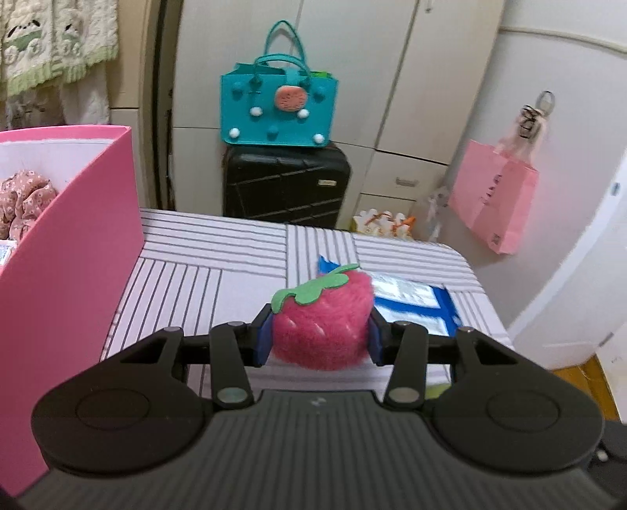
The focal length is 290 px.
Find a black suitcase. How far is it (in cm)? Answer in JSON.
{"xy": [286, 184], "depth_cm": 77.9}
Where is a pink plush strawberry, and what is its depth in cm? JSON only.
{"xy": [321, 318], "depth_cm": 13.5}
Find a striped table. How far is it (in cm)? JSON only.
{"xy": [204, 283], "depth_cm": 22.3}
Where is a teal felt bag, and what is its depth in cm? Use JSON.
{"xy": [278, 114], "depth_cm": 70.1}
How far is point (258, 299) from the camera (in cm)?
22.3
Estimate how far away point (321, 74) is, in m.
0.754
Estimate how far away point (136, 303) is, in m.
0.189
